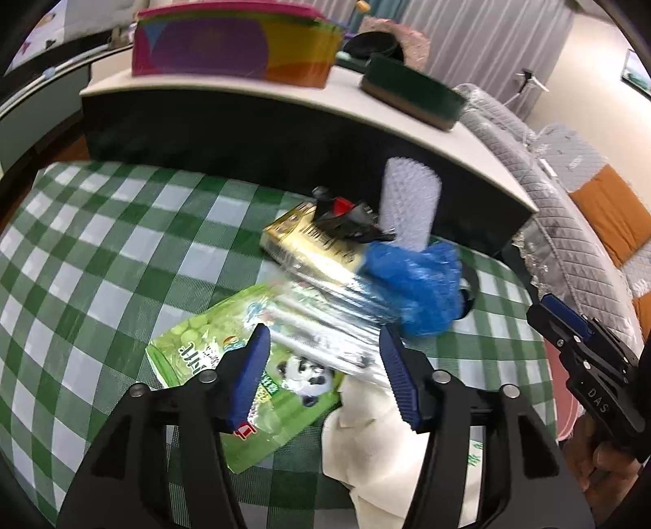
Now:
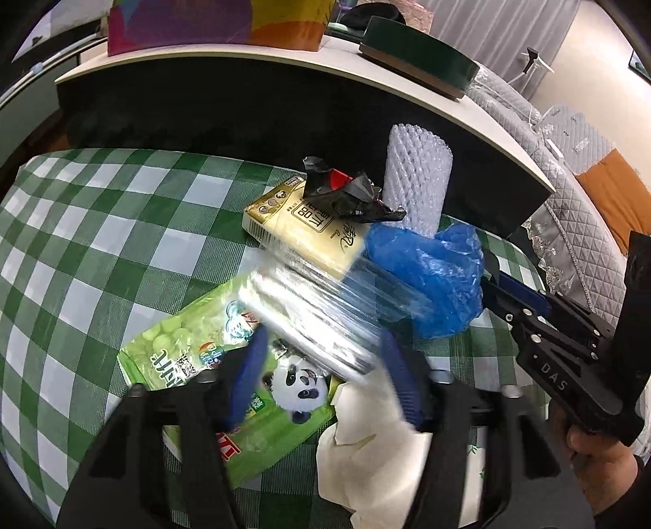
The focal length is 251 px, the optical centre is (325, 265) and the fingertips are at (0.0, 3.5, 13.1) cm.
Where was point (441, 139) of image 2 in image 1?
[431, 169]
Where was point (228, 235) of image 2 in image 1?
[248, 250]
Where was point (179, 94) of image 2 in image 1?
[201, 121]
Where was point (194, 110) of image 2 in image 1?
[215, 137]
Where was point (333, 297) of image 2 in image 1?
[335, 303]
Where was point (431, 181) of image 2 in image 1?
[420, 207]
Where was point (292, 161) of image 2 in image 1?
[301, 187]
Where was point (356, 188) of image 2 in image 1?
[356, 214]
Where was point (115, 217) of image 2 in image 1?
[143, 229]
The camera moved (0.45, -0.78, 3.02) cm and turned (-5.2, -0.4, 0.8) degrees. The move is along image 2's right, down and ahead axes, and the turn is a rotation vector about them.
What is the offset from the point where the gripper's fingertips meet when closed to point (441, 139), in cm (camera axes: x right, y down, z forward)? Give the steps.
Match in image 1: (431, 169)
Lens distortion: too large to triangulate
Depth ≈ 16.0 cm
Right of the camera ≈ 8.8 cm
Down from the camera ≈ -9.6 cm
Offset = (right, down, depth) - fingertips = (8.8, -9.6, 16.0) - (0.0, 3.5, 13.1) = (8.8, -13.1, 2.9) cm
Would the fingertips close on that exact spot? no
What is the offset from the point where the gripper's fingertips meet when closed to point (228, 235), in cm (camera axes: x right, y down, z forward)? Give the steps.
Match in image 1: (248, 250)
Lens distortion: too large to triangulate
Depth ≈ 15.8 cm
Right of the camera ≈ -6.5 cm
Down from the camera ≈ -2.0 cm
Offset = (right, down, depth) - fingertips = (-6.5, -2.0, 15.8) - (0.0, 3.5, 13.1) = (-6.5, -5.5, 2.7) cm
Would the fingertips close on that exact spot? no
